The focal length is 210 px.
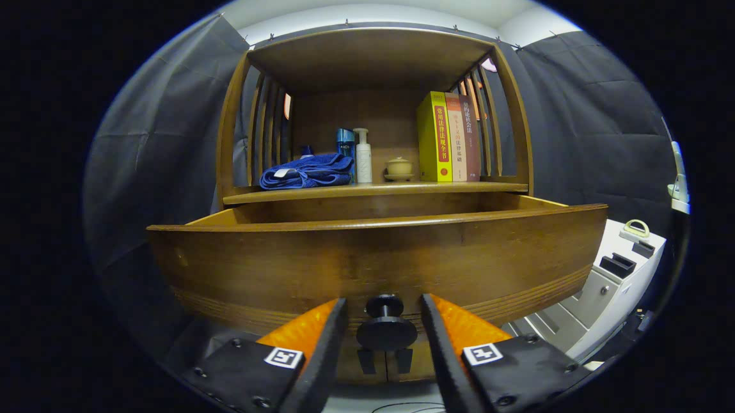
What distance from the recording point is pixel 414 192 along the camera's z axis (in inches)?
12.06

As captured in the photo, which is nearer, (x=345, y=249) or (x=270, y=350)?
(x=270, y=350)

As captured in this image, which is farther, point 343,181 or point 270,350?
point 343,181

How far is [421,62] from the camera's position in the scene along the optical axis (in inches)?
16.90

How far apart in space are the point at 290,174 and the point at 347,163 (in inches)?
5.56

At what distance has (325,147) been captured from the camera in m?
0.662

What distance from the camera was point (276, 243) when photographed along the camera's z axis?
0.418 ft

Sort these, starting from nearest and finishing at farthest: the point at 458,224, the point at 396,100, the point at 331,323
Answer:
the point at 331,323 → the point at 458,224 → the point at 396,100

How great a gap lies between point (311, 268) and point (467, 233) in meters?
0.107

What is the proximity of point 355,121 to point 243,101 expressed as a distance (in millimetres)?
746

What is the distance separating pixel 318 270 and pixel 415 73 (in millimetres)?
661

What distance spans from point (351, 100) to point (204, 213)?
812 mm

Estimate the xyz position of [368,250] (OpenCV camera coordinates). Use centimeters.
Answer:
(0.1, 3.2, 12.8)

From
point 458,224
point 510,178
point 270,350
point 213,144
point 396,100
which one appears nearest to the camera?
point 270,350

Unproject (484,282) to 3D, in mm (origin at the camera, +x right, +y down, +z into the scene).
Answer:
(88, 66, 131)

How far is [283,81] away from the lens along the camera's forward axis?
1.615ft

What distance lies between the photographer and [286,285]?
0.434 ft

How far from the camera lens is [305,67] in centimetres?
43.4

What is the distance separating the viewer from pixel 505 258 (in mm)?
128

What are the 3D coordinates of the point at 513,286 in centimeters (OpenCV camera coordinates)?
(12.1, 7.6, 13.2)

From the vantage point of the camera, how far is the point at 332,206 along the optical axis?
1.317 feet

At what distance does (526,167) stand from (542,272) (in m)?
0.252

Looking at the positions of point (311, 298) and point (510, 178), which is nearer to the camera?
point (311, 298)
